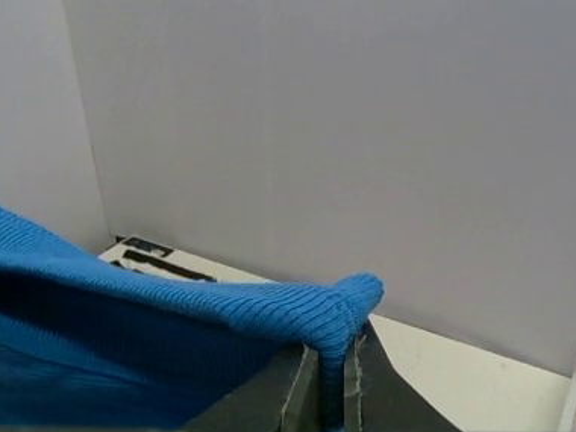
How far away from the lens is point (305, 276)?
3.525 feet

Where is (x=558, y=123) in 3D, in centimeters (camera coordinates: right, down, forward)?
(34.5, -11.9, 73.2)

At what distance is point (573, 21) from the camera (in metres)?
0.679

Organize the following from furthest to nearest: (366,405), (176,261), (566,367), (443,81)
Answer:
(176,261) → (566,367) → (443,81) → (366,405)

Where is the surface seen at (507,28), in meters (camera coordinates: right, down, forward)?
(0.271, -0.232, 0.722)

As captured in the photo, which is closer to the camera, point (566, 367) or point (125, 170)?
point (566, 367)

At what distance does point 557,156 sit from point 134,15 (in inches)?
27.44

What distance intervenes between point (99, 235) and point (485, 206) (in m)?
0.794

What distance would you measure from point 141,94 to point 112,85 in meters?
0.061

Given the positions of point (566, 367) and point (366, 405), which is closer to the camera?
point (366, 405)

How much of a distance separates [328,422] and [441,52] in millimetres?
731

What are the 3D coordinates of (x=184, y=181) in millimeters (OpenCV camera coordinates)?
(-186, -62, 1126)

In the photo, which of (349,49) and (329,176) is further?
(329,176)

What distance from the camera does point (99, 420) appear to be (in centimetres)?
18.4

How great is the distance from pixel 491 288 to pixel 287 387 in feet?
2.783

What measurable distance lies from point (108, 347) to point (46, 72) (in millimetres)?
1009

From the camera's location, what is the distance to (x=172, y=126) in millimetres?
1082

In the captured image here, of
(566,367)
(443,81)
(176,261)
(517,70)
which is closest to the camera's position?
(517,70)

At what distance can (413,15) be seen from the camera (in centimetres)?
78.2

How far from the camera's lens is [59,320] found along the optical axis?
0.596ft

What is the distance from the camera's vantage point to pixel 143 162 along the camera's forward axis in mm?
1157

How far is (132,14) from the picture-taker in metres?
1.018

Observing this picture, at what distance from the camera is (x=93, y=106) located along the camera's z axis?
1.151m
